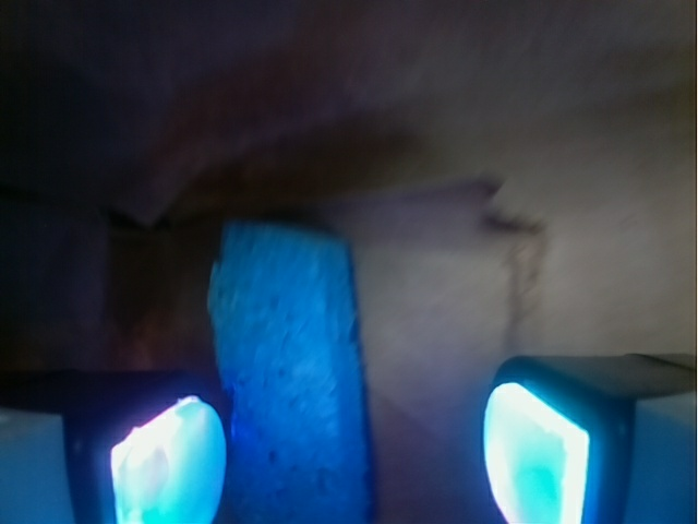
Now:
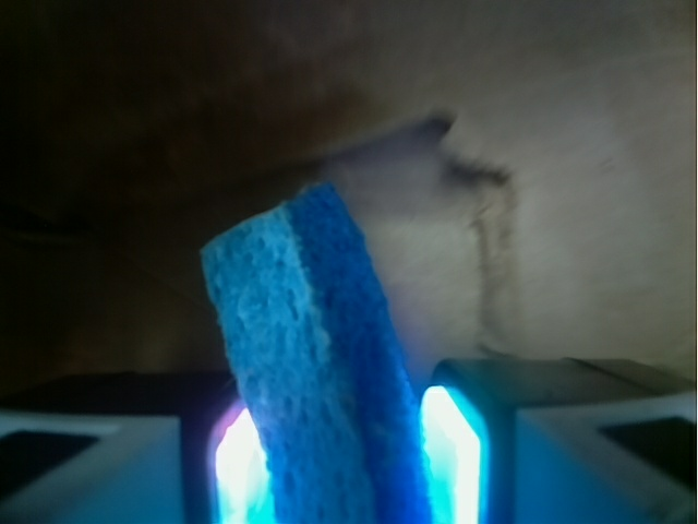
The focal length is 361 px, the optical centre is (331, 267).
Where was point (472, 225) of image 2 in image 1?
[506, 264]
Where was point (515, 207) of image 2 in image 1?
[544, 251]
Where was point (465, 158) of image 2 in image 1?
[505, 205]
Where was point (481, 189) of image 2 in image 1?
[517, 235]
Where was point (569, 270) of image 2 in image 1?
[585, 309]
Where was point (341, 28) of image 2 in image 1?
[409, 84]
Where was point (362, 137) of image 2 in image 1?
[417, 178]
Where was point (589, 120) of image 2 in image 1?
[618, 179]
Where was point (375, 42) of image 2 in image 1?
[437, 96]
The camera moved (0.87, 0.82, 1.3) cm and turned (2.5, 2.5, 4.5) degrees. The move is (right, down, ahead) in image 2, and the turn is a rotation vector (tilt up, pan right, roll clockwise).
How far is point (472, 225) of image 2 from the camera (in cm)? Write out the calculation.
Same point in image 1: (506, 264)
Lens distortion: small
Without the rotation = (506, 264) rotated by (-2.5, -2.5, -4.5) degrees = (487, 267)
Disparity in y = 267 - 225 = 42 px
Pixels from centre = 267 - 267 = 0 px
Depth = (focal length · move down - pixels from centre · move ahead) / disparity = (361 · 0.82 - 0 · 1.3) / 42 = (296.02 - 0) / 42 = 296.02 / 42 = 7.0 cm
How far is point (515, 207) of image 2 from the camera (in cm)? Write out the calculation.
Same point in image 1: (544, 251)
Lens distortion: small
Without the rotation = (544, 251) rotated by (-2.5, -2.5, -4.5) degrees = (522, 251)
Disparity in y = 251 - 207 = 44 px
Pixels from centre = 251 - 267 = -16 px
Depth = (focal length · move down - pixels from centre · move ahead) / disparity = (361 · 0.82 - (-16) · 1.3) / 44 = (296.02 - (-20.8)) / 44 = 316.82 / 44 = 7.2 cm
